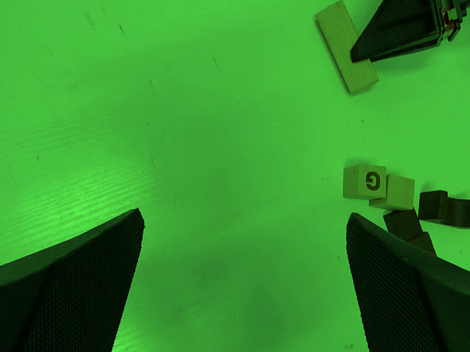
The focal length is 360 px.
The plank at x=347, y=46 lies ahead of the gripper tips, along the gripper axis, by 24.8cm.
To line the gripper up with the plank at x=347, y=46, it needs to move 9.3cm to the right.
